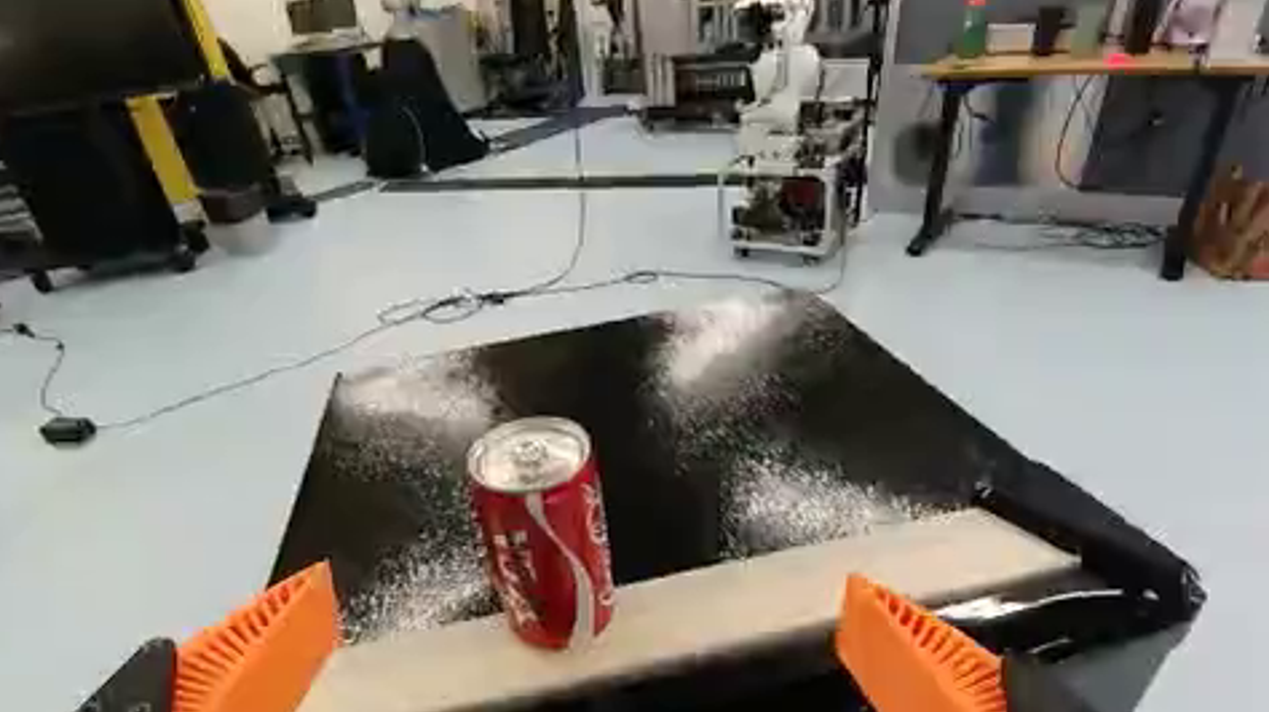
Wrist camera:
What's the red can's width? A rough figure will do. 5 centimetres
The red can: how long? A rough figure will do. 11 centimetres
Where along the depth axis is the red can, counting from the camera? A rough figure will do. 27 centimetres
